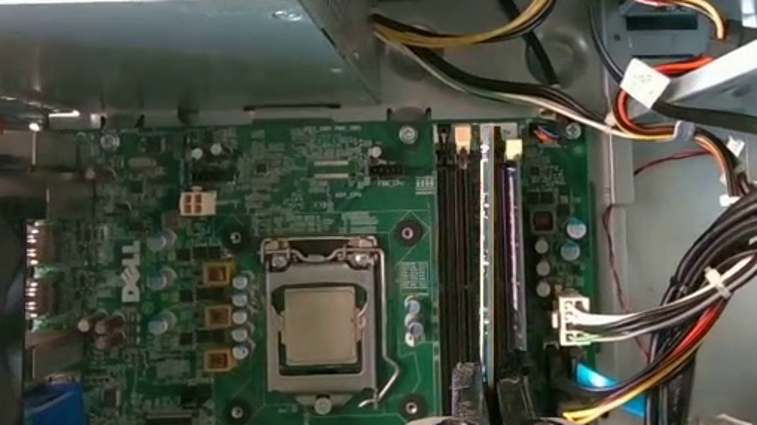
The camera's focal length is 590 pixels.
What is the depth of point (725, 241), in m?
0.206
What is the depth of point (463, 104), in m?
0.271
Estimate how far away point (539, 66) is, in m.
0.275
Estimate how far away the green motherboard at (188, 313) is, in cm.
25.2
